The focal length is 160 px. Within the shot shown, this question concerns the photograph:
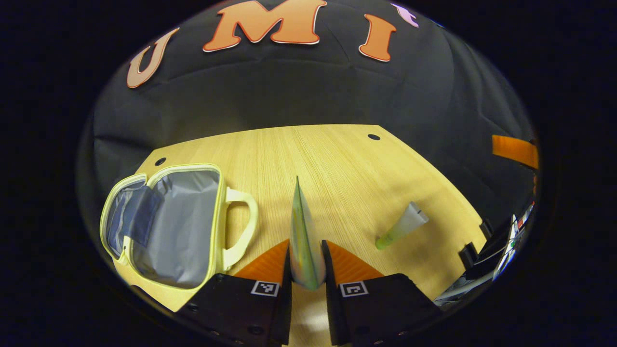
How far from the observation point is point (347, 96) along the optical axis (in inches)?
21.25

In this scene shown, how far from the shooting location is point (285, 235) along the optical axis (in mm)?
244

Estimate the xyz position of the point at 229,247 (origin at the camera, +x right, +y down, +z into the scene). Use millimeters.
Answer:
(-132, 137, 211)

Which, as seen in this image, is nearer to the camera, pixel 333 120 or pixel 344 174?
pixel 344 174

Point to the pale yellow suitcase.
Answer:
(168, 226)

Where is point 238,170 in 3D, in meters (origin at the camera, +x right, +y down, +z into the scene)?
(-0.181, -0.016, 0.374)

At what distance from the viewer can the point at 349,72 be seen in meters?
0.45

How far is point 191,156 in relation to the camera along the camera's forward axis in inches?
16.43

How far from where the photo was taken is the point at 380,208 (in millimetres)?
301

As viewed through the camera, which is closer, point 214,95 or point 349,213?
point 349,213

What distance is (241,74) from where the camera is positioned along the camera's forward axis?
37.0cm

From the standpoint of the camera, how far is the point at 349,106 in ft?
1.91

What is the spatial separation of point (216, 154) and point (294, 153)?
0.26 meters

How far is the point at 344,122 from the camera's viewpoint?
2.135 feet

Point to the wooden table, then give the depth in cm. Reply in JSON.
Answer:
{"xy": [333, 159], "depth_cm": 43.6}

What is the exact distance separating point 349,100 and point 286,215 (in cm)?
56.6

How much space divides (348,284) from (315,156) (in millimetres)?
399

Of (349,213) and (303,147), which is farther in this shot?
(303,147)

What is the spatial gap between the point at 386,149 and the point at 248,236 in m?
0.54
